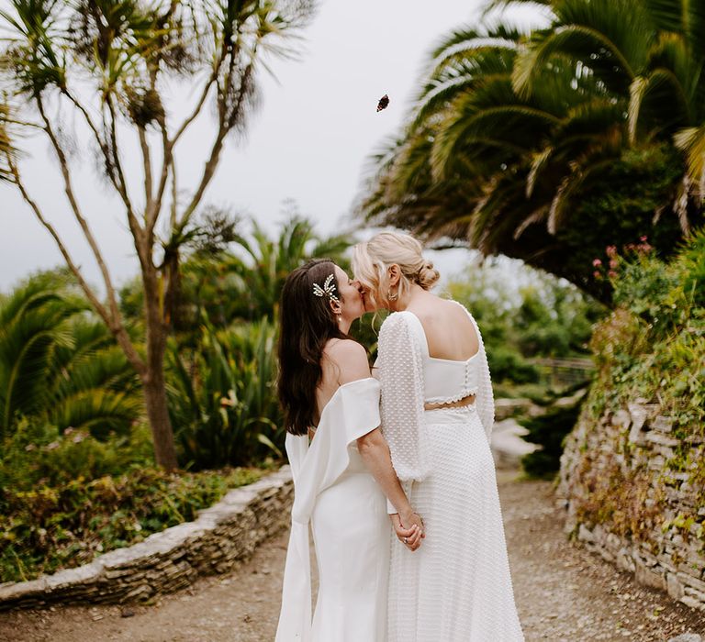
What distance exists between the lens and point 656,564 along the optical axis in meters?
4.50

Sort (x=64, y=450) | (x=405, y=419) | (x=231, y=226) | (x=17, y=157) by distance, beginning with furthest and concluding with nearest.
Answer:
1. (x=231, y=226)
2. (x=64, y=450)
3. (x=17, y=157)
4. (x=405, y=419)

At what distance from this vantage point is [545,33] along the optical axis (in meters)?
7.40

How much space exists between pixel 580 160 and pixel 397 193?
8.19ft

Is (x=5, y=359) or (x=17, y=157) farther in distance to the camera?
(x=5, y=359)

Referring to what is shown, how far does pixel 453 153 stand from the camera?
8.24 m

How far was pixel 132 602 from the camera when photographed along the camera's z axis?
16.4ft

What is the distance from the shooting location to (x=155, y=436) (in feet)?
22.8

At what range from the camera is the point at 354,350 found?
2854mm

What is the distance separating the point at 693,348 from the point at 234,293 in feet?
38.7

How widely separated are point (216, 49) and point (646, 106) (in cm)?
462

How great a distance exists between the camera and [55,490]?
18.0 feet

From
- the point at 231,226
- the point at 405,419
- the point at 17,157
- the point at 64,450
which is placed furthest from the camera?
the point at 231,226

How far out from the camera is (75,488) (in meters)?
5.62

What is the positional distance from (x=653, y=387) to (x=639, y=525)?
3.11ft

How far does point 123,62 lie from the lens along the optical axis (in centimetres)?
610

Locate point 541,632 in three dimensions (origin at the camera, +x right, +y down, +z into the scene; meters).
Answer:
(1.17, 1.93, 4.39)

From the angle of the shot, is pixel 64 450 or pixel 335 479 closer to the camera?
pixel 335 479

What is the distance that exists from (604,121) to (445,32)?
2.23 m

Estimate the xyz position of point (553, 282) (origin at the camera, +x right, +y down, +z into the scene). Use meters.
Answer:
(7.05, -1.36, 24.83)

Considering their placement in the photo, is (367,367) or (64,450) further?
(64,450)

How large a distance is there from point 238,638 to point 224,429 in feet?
11.1

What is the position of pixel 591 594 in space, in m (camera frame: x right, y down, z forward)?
(1.63, 1.86, 4.83)
